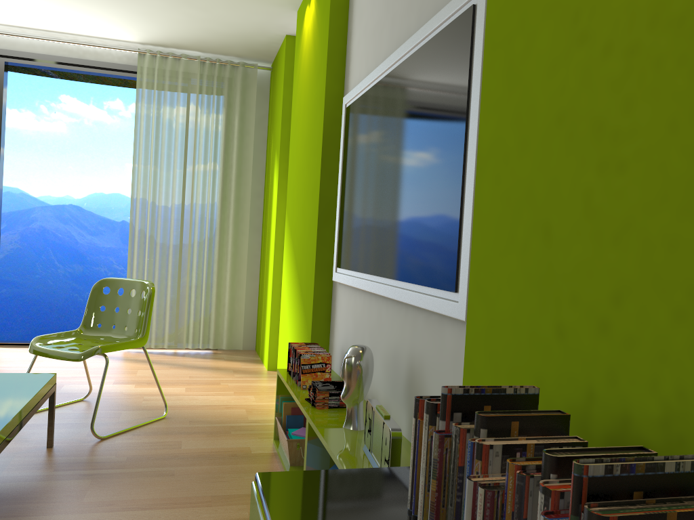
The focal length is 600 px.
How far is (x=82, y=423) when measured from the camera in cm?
318

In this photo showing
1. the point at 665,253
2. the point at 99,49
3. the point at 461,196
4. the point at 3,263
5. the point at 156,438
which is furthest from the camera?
the point at 3,263

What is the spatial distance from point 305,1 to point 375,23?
142 centimetres

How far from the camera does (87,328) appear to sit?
11.4 feet

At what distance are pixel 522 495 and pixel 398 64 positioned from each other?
1.86 meters

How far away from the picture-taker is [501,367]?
1.27 metres

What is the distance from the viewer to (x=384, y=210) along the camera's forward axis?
90.8 inches

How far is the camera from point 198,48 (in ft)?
16.9

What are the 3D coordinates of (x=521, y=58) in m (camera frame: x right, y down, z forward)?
(0.36, -0.42, 1.25)

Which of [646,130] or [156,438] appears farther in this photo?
[156,438]

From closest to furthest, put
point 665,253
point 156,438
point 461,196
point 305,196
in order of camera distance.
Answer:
point 665,253
point 461,196
point 156,438
point 305,196

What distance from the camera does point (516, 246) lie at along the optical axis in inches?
48.5

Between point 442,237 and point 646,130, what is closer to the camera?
point 646,130

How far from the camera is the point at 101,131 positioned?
10.9 meters

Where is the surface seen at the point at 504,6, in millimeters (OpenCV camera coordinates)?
(349, -563, 1332)

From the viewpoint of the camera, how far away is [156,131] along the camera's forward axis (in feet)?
17.0

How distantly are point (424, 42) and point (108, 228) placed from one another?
33.3 feet

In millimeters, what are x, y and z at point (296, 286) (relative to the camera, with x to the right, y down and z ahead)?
(-309, 160, 3675)

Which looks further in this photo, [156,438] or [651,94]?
[156,438]

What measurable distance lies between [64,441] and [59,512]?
801mm

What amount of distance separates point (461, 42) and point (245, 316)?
4.22 meters

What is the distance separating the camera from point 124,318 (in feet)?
11.3

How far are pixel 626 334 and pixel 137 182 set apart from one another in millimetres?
4882
